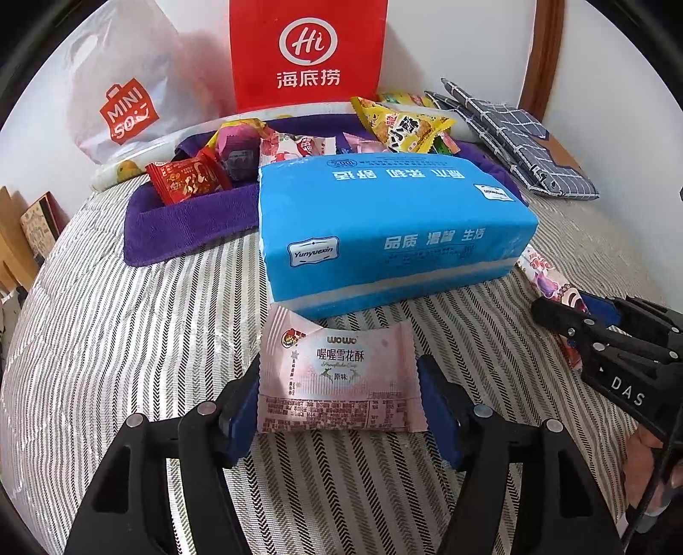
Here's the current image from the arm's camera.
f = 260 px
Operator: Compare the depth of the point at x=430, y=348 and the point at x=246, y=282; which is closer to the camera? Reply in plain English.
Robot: I'd say the point at x=430, y=348.
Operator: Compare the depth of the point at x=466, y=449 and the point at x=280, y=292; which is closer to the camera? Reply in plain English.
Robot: I'd say the point at x=466, y=449.
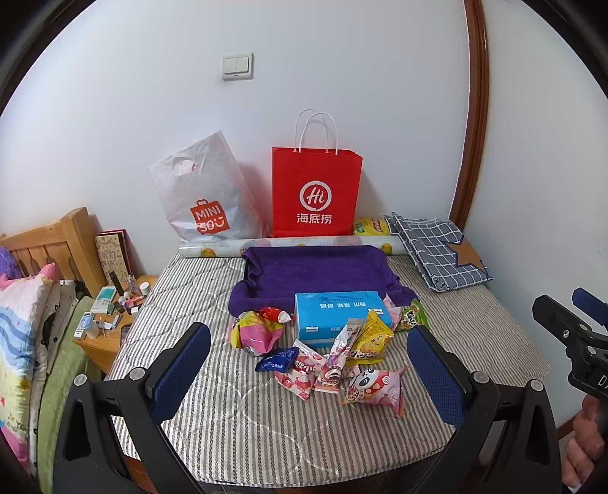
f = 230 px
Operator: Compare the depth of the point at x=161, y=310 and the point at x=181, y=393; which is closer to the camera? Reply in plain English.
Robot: I'd say the point at x=181, y=393.
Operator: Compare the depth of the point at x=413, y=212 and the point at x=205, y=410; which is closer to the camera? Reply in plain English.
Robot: I'd say the point at x=205, y=410.
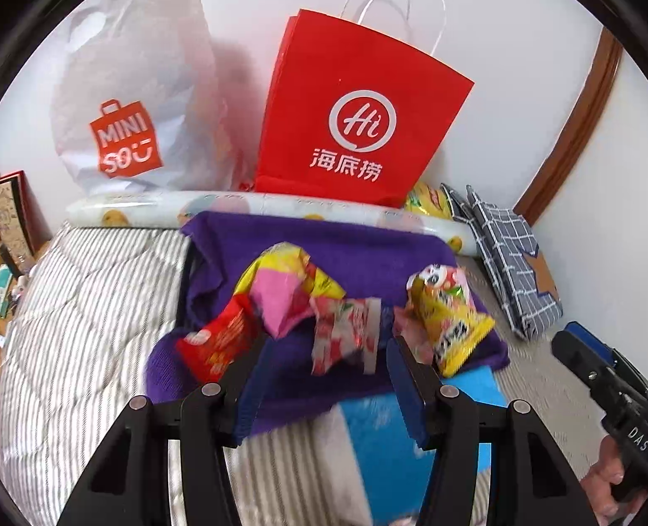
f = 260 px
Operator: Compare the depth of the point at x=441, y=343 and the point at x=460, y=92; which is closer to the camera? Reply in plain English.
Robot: I'd say the point at x=441, y=343.
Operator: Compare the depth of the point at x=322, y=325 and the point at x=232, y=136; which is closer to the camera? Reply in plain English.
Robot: I'd say the point at x=322, y=325.
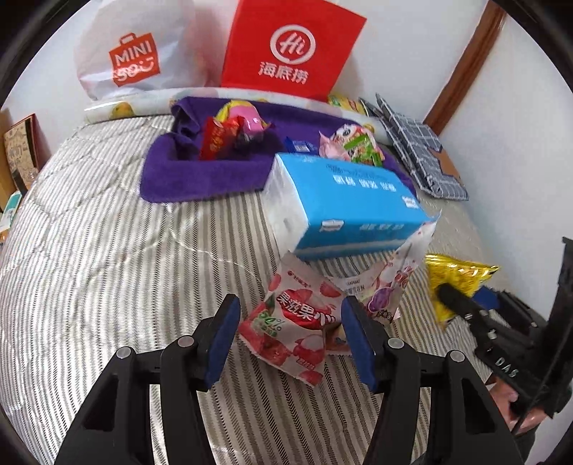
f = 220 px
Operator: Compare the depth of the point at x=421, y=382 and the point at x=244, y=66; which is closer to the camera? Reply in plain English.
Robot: I'd say the point at x=421, y=382.
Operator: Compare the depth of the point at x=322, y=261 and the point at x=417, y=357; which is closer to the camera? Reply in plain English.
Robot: I'd say the point at x=417, y=357.
